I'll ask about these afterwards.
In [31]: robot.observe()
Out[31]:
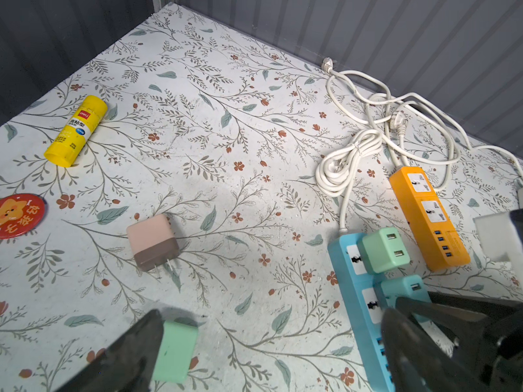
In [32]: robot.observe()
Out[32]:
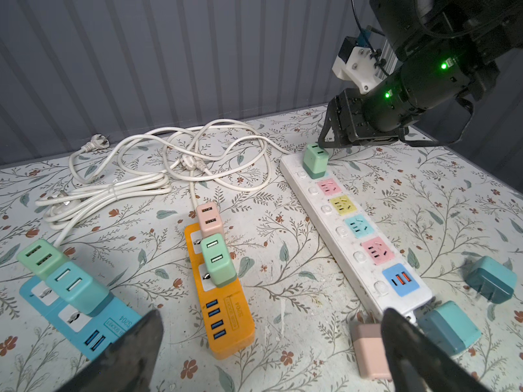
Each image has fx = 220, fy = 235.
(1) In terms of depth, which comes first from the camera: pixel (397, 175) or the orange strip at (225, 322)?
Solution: the orange strip at (225, 322)
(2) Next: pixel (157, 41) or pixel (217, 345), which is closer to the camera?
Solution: pixel (217, 345)
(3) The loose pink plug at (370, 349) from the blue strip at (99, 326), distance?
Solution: approx. 28.5 centimeters
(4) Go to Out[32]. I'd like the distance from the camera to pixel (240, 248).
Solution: approx. 33.1 centimeters
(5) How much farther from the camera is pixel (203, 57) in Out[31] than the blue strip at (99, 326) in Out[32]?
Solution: 20.1 centimeters
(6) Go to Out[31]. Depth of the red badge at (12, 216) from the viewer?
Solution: approx. 24.1 centimeters
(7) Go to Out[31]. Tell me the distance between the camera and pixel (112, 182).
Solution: approx. 28.5 centimeters
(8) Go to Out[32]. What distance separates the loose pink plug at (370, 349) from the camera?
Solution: approx. 23.3 centimeters
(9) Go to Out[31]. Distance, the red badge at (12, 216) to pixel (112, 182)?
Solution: approx. 9.1 centimeters
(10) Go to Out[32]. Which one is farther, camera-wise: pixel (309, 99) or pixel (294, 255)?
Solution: pixel (309, 99)
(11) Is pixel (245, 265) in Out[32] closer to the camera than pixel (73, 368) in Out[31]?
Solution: no
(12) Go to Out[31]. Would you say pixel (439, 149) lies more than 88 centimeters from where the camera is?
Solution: no
